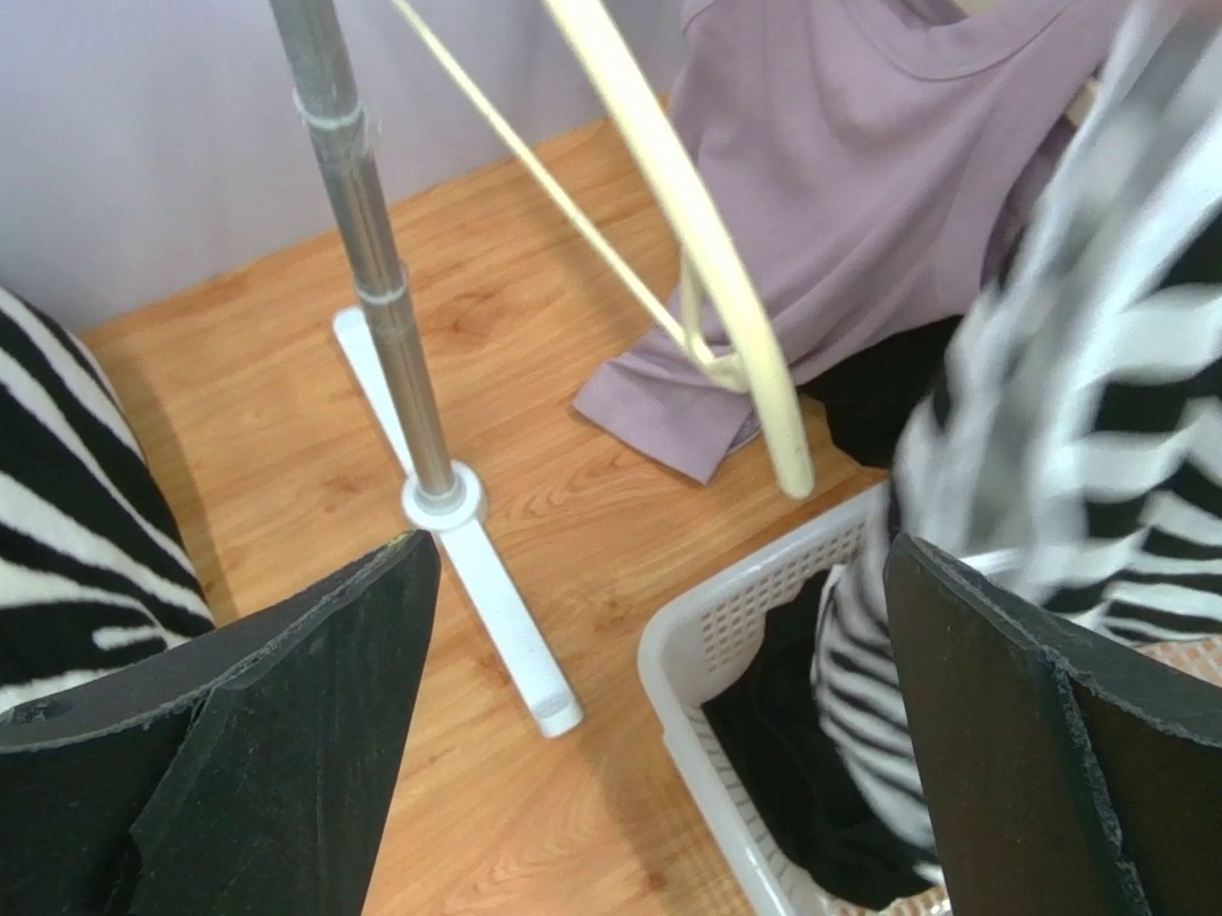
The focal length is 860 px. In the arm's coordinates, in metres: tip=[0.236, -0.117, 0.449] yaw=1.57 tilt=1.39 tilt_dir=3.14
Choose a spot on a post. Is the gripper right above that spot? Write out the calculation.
Post: at (351, 155)
Spot straight below the gripper: (654, 829)
Gap right in the image ≈ -0.121 m
Gap up in the image ≈ 0.203 m
Image right, in the arm's axes = (cos(yaw), sin(yaw)) = (cos(1.57), sin(1.57)) = (0.001, 1.000)
Image up, in the arm's axes = (-sin(yaw), cos(yaw)) = (-1.000, 0.001)
Move = gap right × image right + gap up × image up = -0.121 × (0.001, 1.000) + 0.203 × (-1.000, 0.001) = (-0.203, -0.121) m
Target = tip + move = (0.236, -0.117) + (-0.203, -0.121) = (0.033, -0.238) m
Length of the move = √((-0.203)² + (-0.121)²) = 0.236 m
Lined up (within 0.02 m)? 0.236 ≥ 0.02, so no
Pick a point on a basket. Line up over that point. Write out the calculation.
Basket: at (702, 634)
Spot straight below the gripper: (654, 829)
Gap right in the image ≈ 0.027 m
Gap up in the image ≈ 0.100 m
Image right, in the arm's axes = (cos(yaw), sin(yaw)) = (cos(1.57), sin(1.57)) = (0.001, 1.000)
Image up, in the arm's axes = (-sin(yaw), cos(yaw)) = (-1.000, 0.001)
Move = gap right × image right + gap up × image up = 0.027 × (0.001, 1.000) + 0.100 × (-1.000, 0.001) = (-0.100, 0.027) m
Target = tip + move = (0.236, -0.117) + (-0.100, 0.027) = (0.136, -0.090) m
Length of the move = √((-0.100)² + 0.027²) = 0.104 m
Lined up to begin with (within 0.02 m)? 0.104 ≥ 0.02, so no
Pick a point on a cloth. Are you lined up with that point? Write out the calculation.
Cloth: at (867, 106)
Spot straight below the gripper: (654, 829)
Gap right in the image ≈ 0.108 m
Gap up in the image ≈ 0.327 m
Image right, in the arm's axes = (cos(yaw), sin(yaw)) = (cos(1.57), sin(1.57)) = (0.001, 1.000)
Image up, in the arm's axes = (-sin(yaw), cos(yaw)) = (-1.000, 0.001)
Move = gap right × image right + gap up × image up = 0.108 × (0.001, 1.000) + 0.327 × (-1.000, 0.001) = (-0.327, 0.108) m
Target = tip + move = (0.236, -0.117) + (-0.327, 0.108) = (-0.091, -0.009) m
Length of the move = √((-0.327)² + 0.108²) = 0.344 m
Lined up (within 0.02 m)? 0.344 ≥ 0.02, so no
